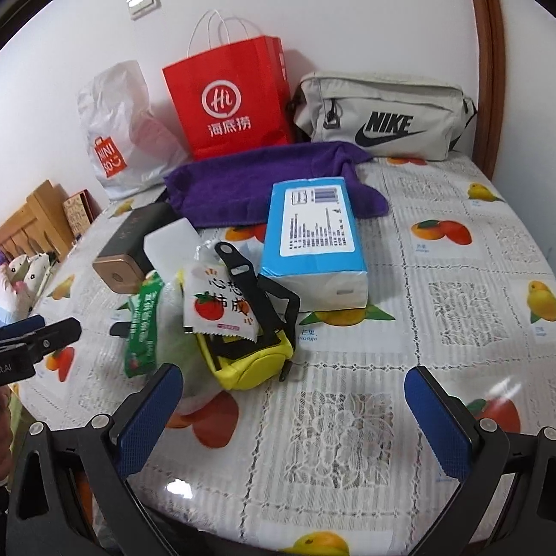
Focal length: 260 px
Hooking the white Nike bag at [410, 116] and towing it leftward across the picture would take it which way, away from the centre or toward the centre? Toward the centre
From the viewpoint of someone looking back toward the camera, is the white Nike bag at [410, 116] on their right or left? Left
